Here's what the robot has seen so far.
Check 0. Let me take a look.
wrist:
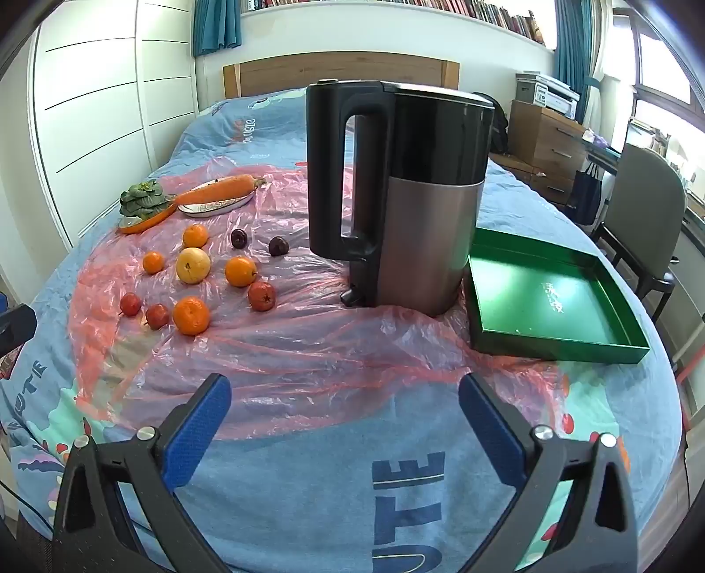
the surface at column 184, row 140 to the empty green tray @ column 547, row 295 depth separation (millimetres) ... 694
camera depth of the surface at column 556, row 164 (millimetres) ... 1209
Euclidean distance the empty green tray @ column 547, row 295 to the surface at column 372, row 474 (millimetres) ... 330
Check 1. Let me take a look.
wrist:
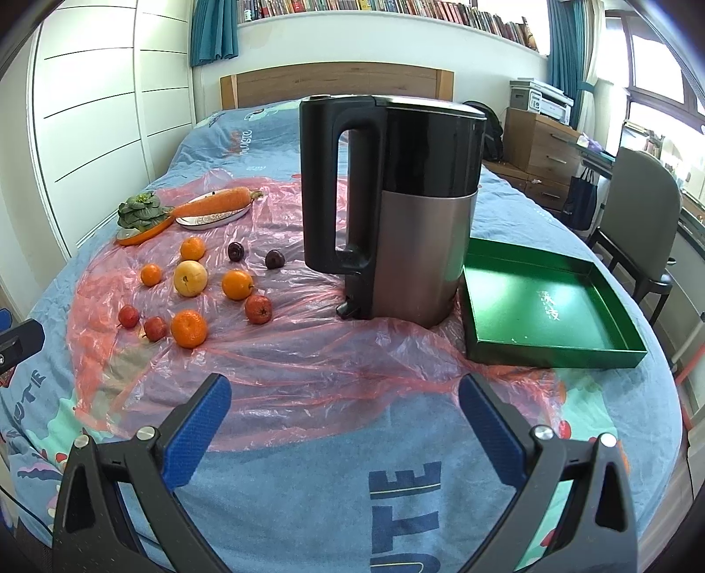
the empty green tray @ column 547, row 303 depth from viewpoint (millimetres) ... 313
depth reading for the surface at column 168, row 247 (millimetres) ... 429
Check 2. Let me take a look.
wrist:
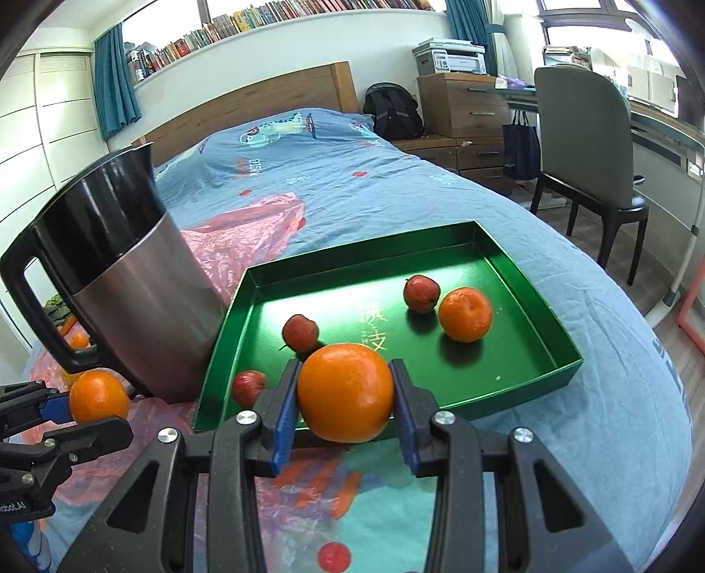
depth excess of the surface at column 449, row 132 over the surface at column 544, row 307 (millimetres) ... 1133
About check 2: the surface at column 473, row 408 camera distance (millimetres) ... 151
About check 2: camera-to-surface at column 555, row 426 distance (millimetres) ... 130
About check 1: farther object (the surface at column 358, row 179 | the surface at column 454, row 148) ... surface at column 358, row 179
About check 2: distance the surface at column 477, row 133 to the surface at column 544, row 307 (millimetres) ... 1617
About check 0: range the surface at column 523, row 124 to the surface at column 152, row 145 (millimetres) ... 2305
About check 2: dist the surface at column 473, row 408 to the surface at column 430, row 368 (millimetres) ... 57
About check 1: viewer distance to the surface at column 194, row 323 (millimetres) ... 276
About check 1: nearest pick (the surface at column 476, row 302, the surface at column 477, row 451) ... surface at column 477, row 451
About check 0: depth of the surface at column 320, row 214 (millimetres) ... 200
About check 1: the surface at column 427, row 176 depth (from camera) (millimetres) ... 192
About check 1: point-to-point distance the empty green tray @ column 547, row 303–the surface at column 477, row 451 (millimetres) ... 255
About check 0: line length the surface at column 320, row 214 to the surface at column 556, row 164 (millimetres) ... 1917
